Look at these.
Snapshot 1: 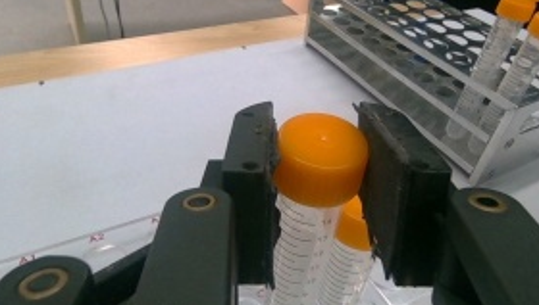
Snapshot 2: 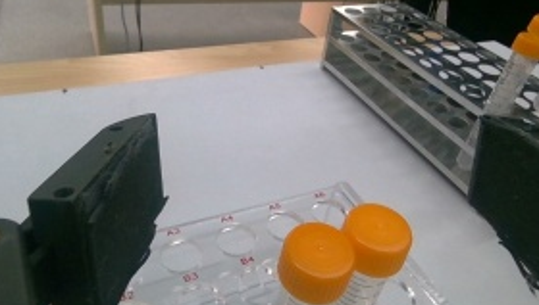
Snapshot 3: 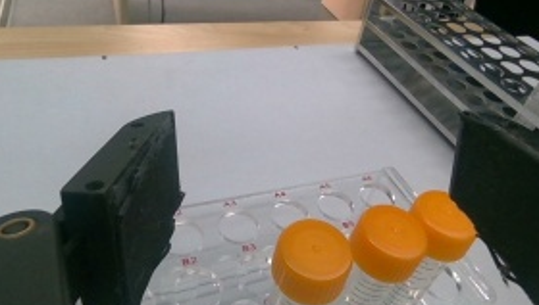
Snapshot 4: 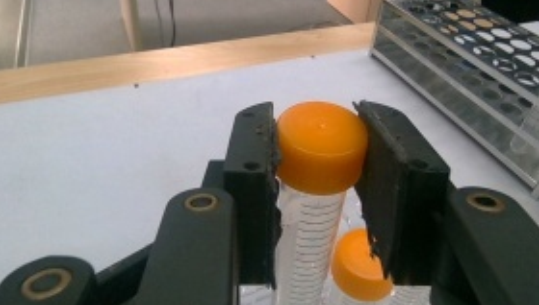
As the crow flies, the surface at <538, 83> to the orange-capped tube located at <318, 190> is 312 mm.
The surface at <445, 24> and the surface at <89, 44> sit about 1810 mm from each other.
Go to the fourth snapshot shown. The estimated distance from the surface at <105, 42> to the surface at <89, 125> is 1719 mm.
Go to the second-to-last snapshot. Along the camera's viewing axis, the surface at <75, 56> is 404 mm out.
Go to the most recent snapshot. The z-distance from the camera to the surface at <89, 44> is 1875 mm.
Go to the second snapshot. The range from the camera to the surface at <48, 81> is 420 mm.
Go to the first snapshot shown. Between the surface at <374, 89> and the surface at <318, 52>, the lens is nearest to the surface at <374, 89>.
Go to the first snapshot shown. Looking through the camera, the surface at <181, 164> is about 303 mm away.
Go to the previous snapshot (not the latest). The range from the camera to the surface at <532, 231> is 76 mm.
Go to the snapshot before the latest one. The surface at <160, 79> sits 371 mm from the camera.
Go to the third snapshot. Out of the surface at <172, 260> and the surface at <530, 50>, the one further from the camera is the surface at <530, 50>.
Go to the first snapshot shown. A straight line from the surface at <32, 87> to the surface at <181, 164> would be 166 mm long.
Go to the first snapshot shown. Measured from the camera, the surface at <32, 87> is 359 mm away.
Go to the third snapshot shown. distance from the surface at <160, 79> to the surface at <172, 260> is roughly 241 mm
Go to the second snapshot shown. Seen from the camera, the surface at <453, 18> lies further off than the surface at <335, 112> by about 1058 mm.
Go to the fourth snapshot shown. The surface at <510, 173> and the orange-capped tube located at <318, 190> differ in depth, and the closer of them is the orange-capped tube located at <318, 190>.
